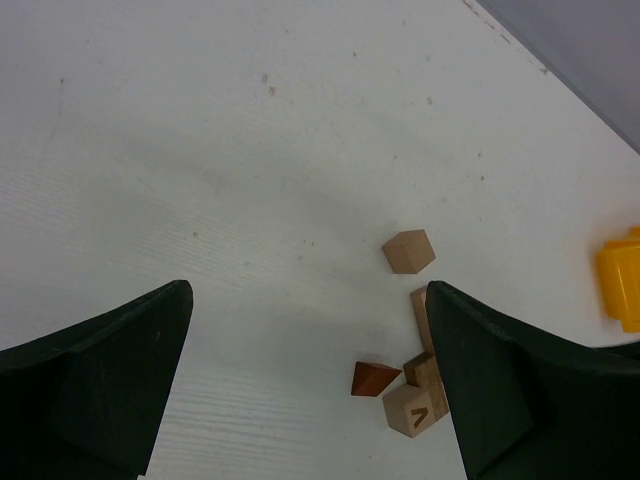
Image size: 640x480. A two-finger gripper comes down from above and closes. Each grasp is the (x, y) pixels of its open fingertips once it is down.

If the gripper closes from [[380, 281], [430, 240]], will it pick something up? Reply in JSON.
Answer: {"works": true}

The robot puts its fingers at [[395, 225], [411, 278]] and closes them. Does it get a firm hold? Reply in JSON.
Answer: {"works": true}

